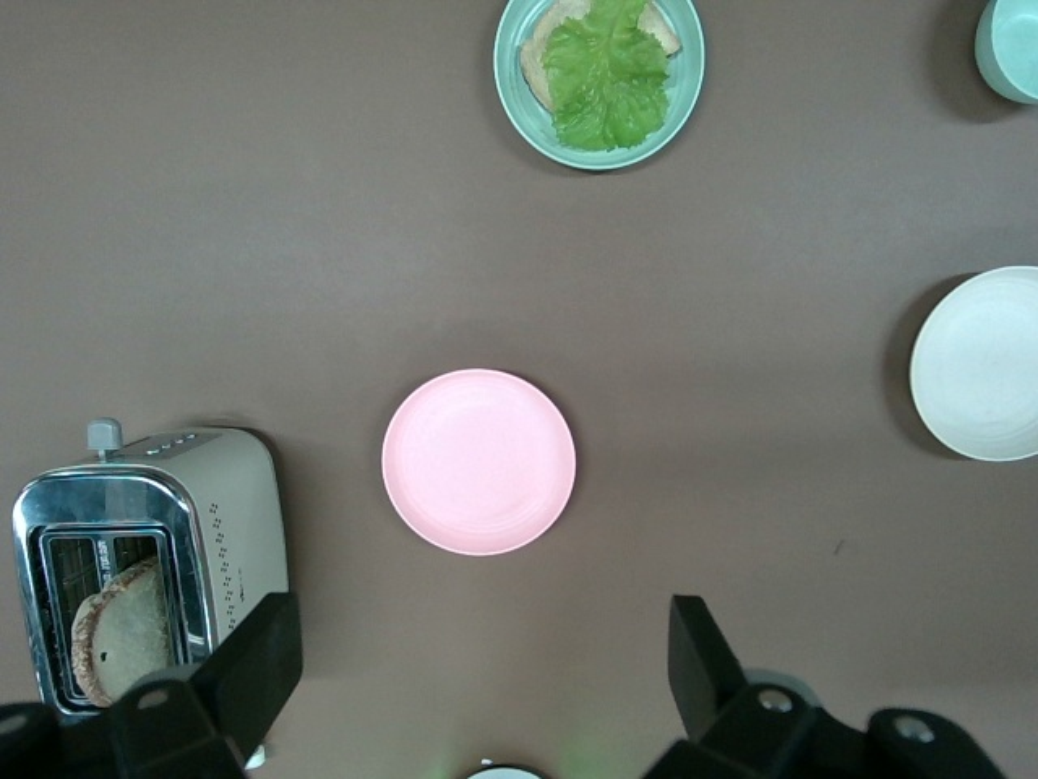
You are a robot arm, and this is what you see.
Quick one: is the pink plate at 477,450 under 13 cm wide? Nope.
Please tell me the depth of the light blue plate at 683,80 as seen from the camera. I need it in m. Approx. 0.601 m.
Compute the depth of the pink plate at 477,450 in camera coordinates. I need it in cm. Approx. 66.5 cm.
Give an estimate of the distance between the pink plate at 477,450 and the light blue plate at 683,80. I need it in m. Approx. 0.419 m.
